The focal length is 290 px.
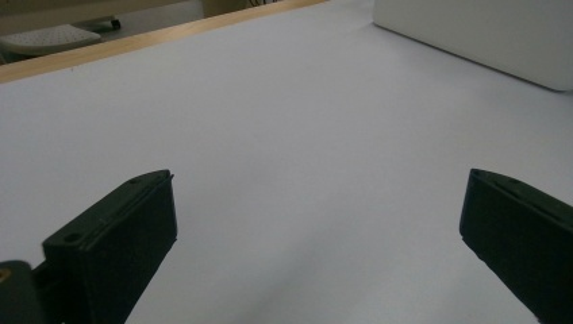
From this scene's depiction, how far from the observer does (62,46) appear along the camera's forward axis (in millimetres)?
1435

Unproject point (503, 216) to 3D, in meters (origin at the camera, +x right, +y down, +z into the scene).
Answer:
(0.057, 0.014, 0.076)

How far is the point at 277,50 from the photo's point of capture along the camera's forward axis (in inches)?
14.28

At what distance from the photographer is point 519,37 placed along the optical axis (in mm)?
315

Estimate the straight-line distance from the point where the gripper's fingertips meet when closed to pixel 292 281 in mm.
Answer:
74

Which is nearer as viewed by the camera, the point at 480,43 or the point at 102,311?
the point at 102,311

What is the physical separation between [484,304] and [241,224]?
0.467 ft

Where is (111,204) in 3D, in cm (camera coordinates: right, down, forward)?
(-4.1, 1.0, 6.9)

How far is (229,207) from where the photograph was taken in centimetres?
19.4

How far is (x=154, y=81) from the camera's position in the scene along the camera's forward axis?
0.985ft

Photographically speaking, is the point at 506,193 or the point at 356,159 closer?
the point at 506,193

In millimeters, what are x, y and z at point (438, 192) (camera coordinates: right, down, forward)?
(109, 22, 211)

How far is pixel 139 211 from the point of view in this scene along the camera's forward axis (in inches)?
2.80

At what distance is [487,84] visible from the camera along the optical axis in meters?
0.326

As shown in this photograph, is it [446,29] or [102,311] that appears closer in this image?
[102,311]

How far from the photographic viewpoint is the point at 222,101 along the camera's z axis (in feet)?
0.917

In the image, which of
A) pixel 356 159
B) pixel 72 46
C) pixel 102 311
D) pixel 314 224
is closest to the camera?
pixel 102 311

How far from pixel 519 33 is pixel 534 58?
3.2 centimetres

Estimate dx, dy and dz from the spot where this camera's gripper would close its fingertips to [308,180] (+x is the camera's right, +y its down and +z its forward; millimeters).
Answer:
(6, 6, 100)

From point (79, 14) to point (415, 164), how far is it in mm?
1407

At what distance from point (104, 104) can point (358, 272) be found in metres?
0.260

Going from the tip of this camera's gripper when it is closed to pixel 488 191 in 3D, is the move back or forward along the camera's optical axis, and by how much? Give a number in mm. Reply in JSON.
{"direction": "back", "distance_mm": 33}

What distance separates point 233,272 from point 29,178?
0.163 metres

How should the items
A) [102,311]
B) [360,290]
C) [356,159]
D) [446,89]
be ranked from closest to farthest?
1. [102,311]
2. [360,290]
3. [356,159]
4. [446,89]

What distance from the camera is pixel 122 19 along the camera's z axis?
192.9cm

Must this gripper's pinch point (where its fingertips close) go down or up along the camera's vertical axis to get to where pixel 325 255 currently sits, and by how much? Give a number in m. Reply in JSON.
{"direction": "down", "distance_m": 0.047}

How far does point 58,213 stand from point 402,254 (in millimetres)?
215
